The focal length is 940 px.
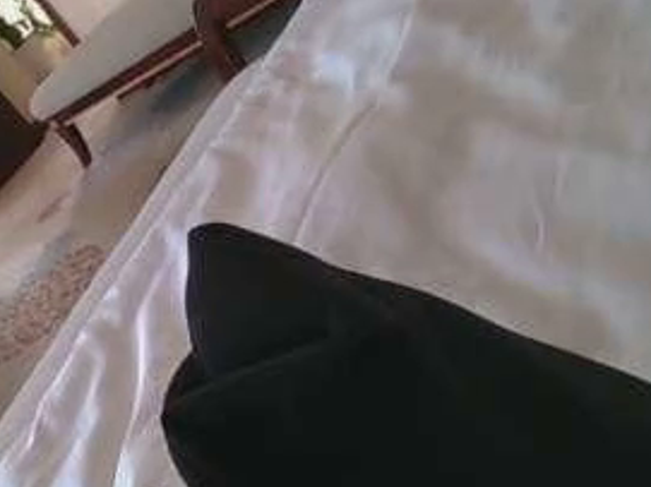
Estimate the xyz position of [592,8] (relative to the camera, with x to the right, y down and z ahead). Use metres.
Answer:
(0.168, -0.150, 0.647)

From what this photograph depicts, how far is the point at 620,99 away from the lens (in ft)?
1.783

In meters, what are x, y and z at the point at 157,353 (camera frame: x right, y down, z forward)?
(-0.120, 0.079, 0.657)

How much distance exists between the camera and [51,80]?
390.6cm

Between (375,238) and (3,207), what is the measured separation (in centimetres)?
429.9

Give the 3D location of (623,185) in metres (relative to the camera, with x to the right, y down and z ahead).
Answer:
(0.141, -0.027, 0.484)

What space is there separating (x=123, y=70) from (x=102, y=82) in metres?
0.128

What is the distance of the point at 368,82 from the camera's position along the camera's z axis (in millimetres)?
788

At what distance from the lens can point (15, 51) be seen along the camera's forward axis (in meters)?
5.476

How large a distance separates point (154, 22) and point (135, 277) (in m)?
2.820

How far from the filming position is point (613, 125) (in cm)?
52.8

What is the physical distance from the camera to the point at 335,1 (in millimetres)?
1076

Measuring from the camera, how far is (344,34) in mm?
956

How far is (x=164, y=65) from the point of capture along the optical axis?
3.581 m

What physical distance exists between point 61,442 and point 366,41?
45.5 cm

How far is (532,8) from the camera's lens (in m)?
0.703
